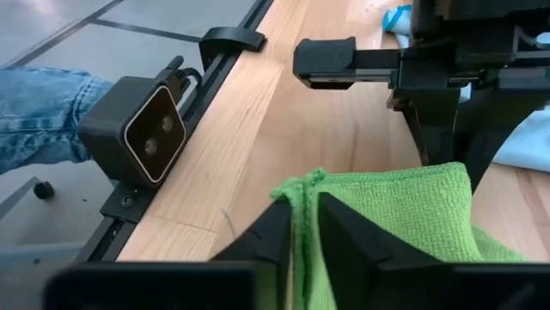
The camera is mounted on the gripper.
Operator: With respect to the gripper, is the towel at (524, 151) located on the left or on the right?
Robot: The answer is right.
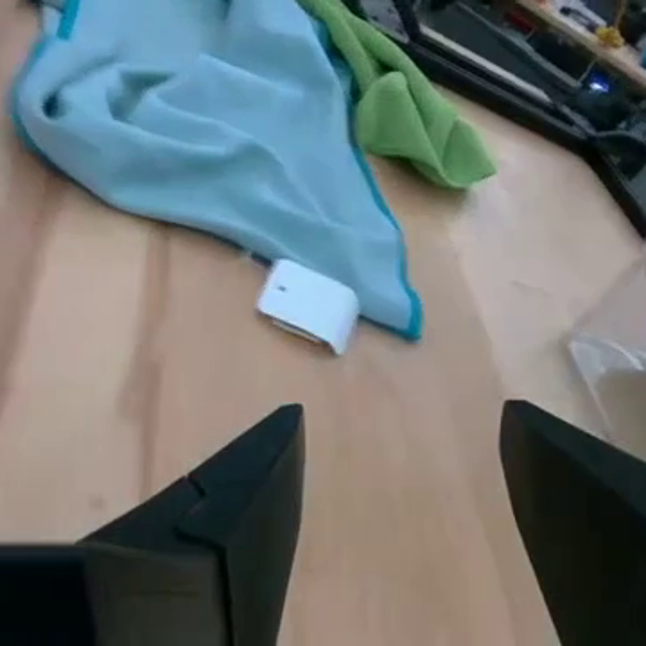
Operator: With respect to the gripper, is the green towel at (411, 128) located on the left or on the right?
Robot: The answer is right.
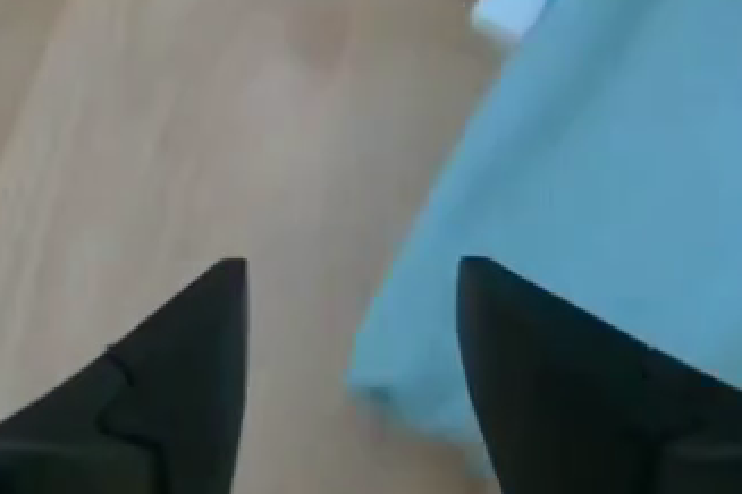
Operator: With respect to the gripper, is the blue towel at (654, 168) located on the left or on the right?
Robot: The answer is right.
